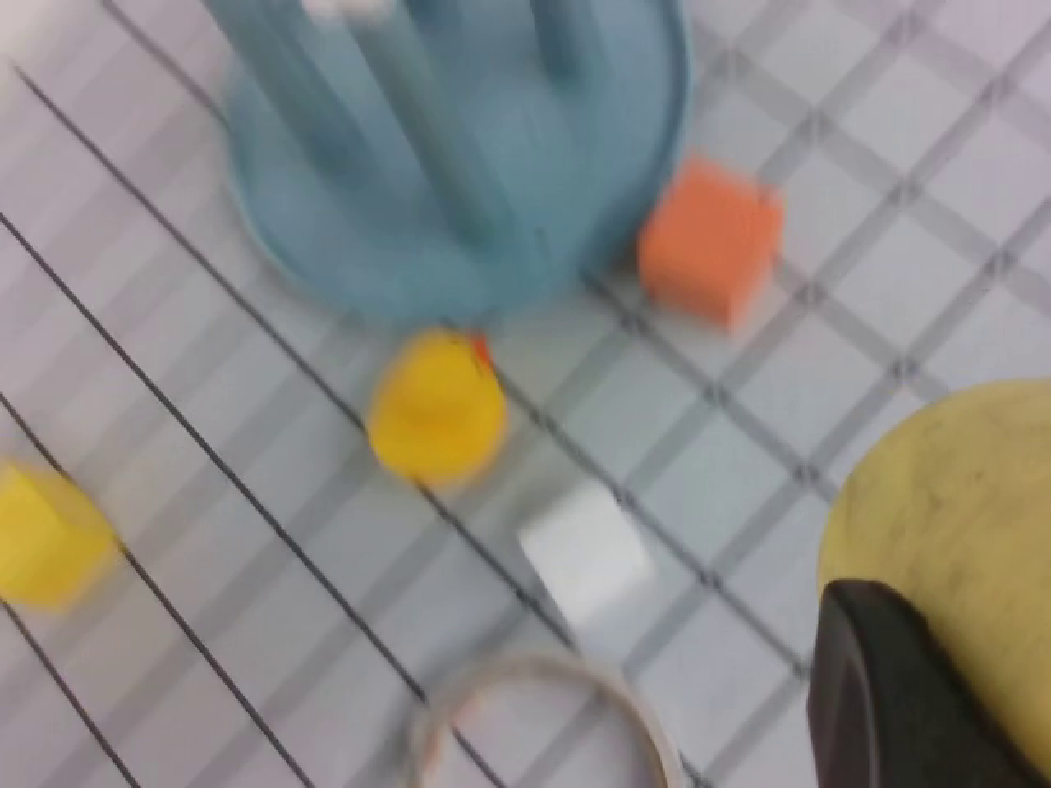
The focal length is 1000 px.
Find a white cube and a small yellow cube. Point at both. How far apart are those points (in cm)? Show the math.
White cube: at (587, 552), depth ~ 32.4 cm
Small yellow cube: at (51, 532), depth ~ 35.5 cm
Gap in the image plane ~ 18.7 cm
Depth gap = 35.5 - 32.4 = 3.1 cm
Straight-line distance = sqrt(gap in the image plane**2 + depth gap**2) = sqrt(18.7**2 + 3.1**2) = 19.0 cm
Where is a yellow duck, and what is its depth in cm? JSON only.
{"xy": [436, 411], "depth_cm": 34.8}
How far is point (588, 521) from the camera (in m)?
0.328
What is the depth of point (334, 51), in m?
0.423
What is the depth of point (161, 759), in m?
0.360
